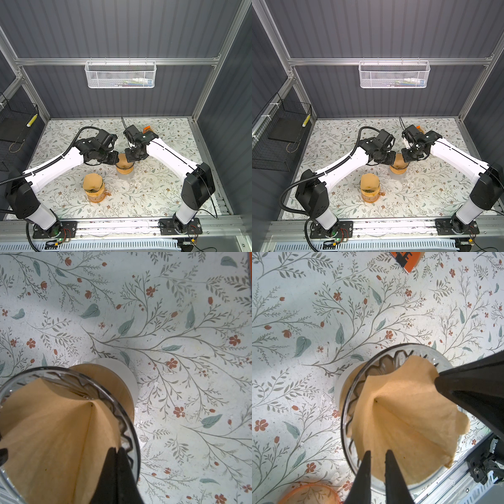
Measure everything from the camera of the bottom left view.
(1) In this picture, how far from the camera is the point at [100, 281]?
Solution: Looks like 0.214 m.
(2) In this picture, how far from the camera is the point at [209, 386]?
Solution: Looks like 0.227 m.
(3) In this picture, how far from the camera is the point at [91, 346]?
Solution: Looks like 0.232 m.
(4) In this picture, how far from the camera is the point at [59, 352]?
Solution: Looks like 0.239 m.
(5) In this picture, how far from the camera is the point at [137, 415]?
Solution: Looks like 0.246 m.
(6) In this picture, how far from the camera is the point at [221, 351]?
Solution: Looks like 0.216 m.
